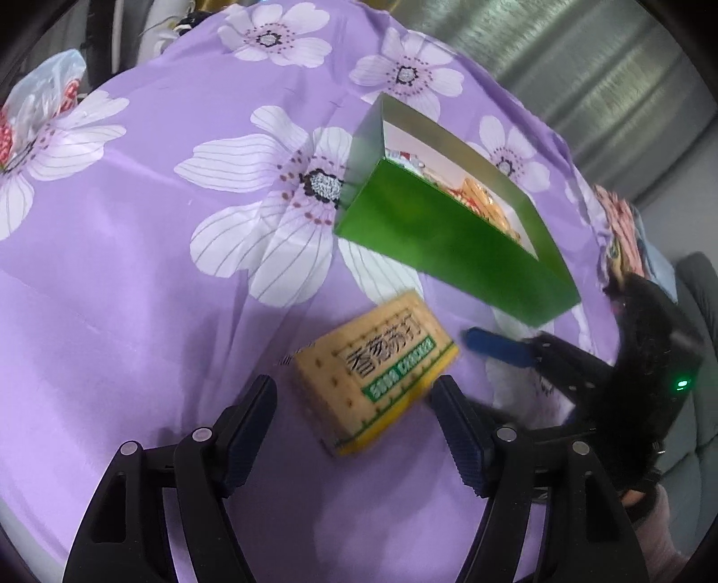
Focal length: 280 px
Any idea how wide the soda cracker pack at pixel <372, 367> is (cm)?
~5.4 centimeters

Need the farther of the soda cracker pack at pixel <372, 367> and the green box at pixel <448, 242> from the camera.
the green box

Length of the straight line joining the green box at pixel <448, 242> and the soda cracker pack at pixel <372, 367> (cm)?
~11.3 centimeters

